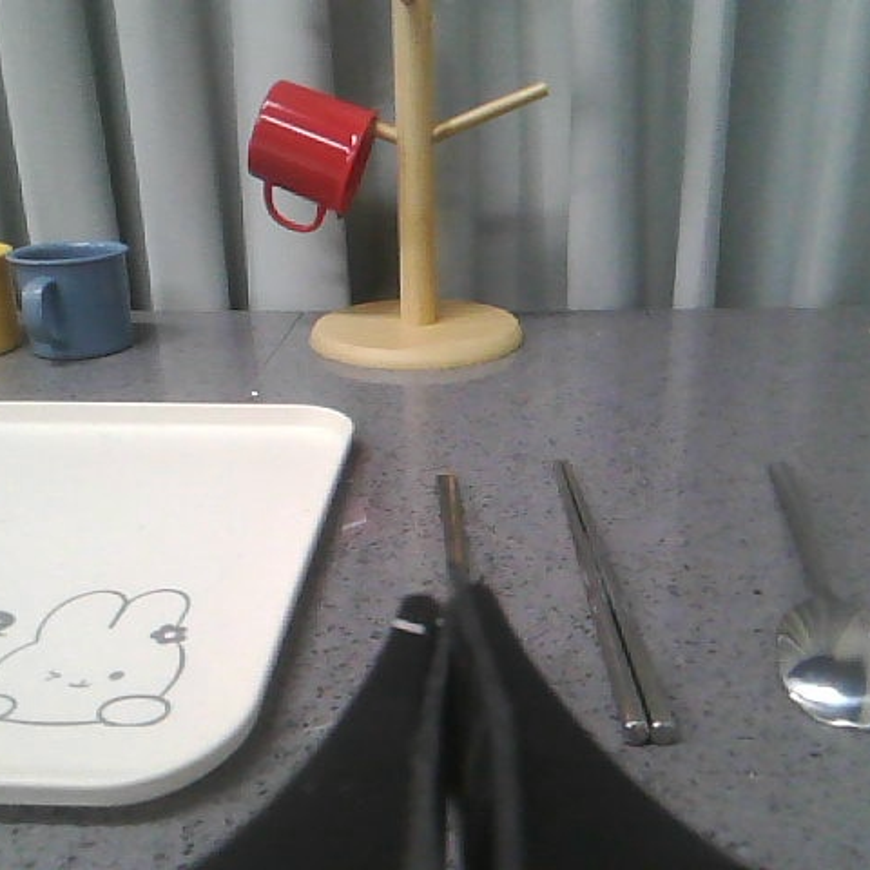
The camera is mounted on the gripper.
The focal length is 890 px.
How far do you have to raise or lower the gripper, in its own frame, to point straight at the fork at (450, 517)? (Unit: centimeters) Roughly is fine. Down by 10 cm
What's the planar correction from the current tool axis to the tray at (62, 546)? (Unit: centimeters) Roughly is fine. Left by 15 cm, down by 10 cm
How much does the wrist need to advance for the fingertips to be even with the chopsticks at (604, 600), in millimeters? 168 mm
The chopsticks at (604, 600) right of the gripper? Yes
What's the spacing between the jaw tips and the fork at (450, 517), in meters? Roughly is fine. 0.26 m
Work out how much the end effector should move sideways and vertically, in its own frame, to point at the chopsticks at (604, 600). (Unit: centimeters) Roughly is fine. Right by 5 cm, down by 10 cm
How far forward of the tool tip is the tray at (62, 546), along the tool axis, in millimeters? 214 mm
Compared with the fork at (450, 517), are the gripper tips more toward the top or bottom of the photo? Bottom
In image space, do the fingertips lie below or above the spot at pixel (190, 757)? Above
